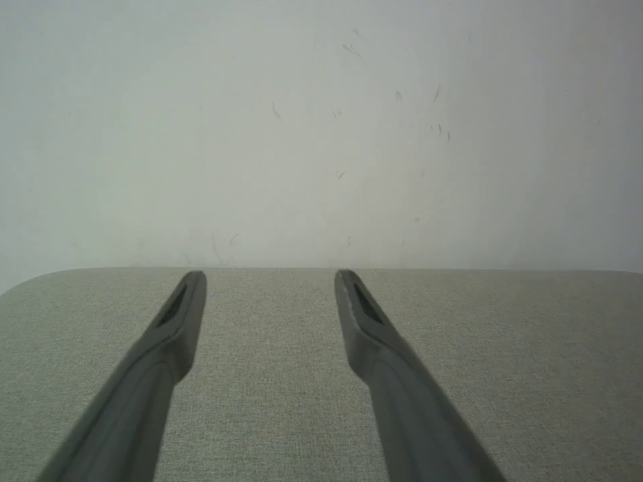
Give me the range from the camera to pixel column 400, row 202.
635 millimeters

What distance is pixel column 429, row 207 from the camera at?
645 millimeters

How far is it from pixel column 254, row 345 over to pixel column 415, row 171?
431 millimeters

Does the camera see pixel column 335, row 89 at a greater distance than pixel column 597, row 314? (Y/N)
Y

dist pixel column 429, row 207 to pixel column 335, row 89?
276 millimeters

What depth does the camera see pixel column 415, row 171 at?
613 millimeters

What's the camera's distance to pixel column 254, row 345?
332 millimeters

